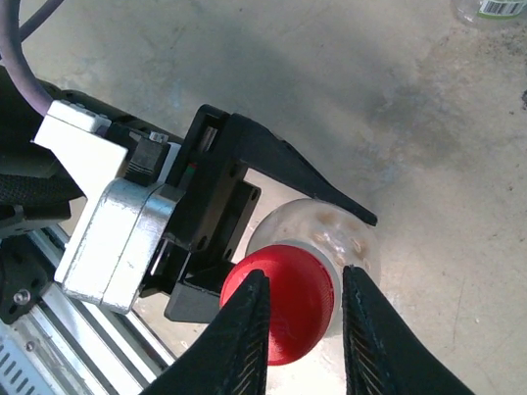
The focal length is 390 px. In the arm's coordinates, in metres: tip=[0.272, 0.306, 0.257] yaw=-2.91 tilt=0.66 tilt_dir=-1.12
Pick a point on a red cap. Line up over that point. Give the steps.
Red cap: pixel (300, 282)
Spot straight below the gripper: (313, 282)
Offset right in the picture ≈ -0.004 m
Offset up in the picture ≈ 0.000 m
Picture right, in the arm's axes = (cos(yaw), sin(yaw)) = (cos(-2.91), sin(-2.91)) = (-0.973, -0.230)
Picture up, in the arm's axes = (-sin(yaw), cos(yaw)) = (0.230, -0.973)
Move = offset right × picture right + offset up × picture up = -0.004 × (-0.973, -0.230) + 0.000 × (0.230, -0.973) = (0.004, 0.001) m
Target = tip + move = (0.272, 0.306) + (0.004, 0.001) = (0.276, 0.307) m
Length of the move = √(0.004² + 0.001²) = 0.004 m
Lined up before the move (within 0.02 m)? 0.004 < 0.02, so yes
